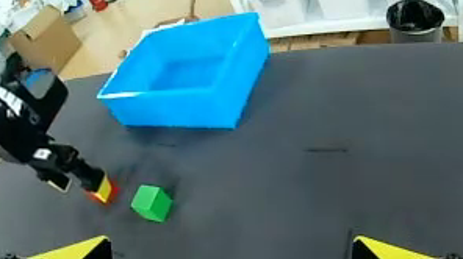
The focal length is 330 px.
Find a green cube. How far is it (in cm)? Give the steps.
Pixel: (150, 205)
Opposite edges: (134, 193), (171, 212)
Apparent size = sqrt((171 - 134)**2 + (212 - 193)**2) = 42 px
Actual size ~ 4.7 cm
Distance = focal length * actual size / apparent size = 330 * 4.7 / 42 = 36.9 cm
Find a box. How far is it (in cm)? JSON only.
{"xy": [174, 103], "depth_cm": 41.5}
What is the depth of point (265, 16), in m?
1.622
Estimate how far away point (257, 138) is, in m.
0.391
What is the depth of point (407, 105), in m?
0.335
